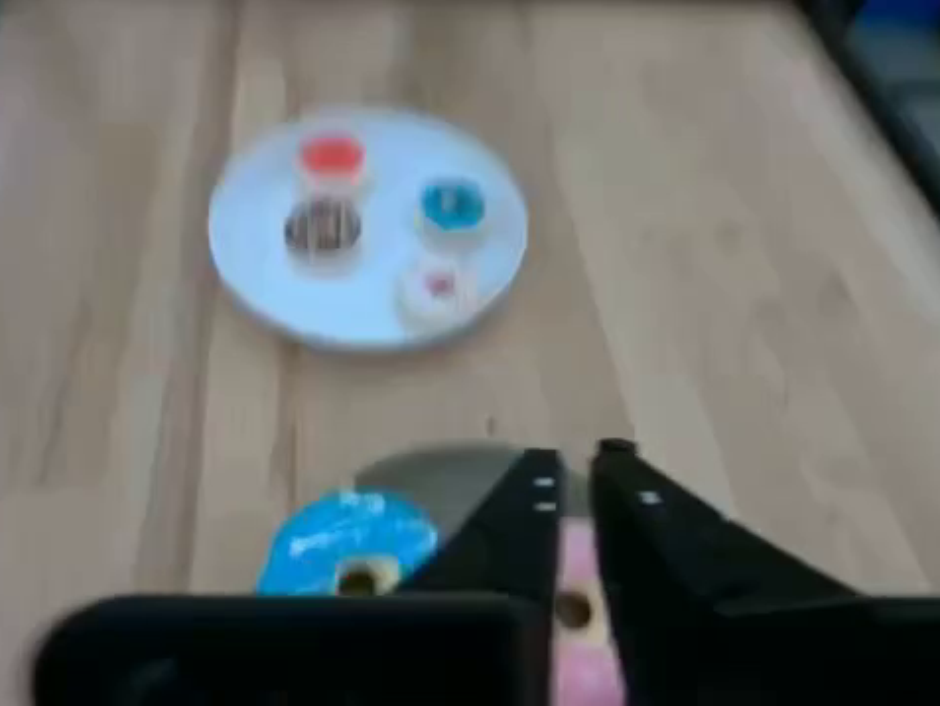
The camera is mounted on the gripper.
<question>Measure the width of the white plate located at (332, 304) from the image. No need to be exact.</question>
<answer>About 19cm</answer>
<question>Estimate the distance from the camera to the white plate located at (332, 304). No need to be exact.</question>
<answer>About 36cm</answer>
